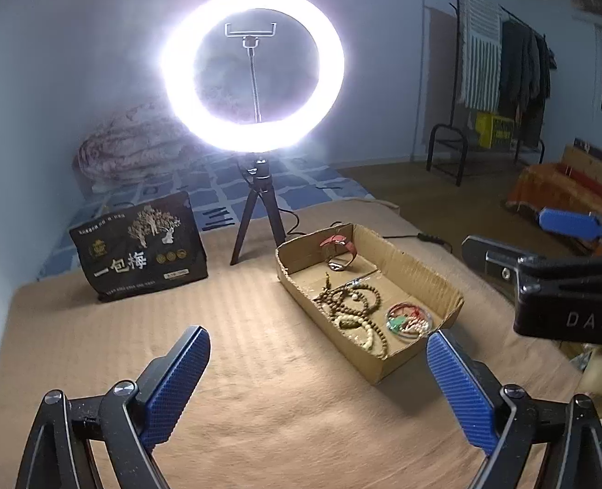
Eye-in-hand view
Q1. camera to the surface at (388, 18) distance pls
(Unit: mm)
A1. about 1470 mm

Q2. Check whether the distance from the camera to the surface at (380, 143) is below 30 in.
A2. no

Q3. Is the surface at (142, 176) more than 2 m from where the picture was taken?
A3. no

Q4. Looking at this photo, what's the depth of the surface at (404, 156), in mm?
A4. about 2142 mm

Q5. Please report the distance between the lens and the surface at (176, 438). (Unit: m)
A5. about 0.254 m

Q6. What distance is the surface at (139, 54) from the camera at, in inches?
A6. about 41.3 in

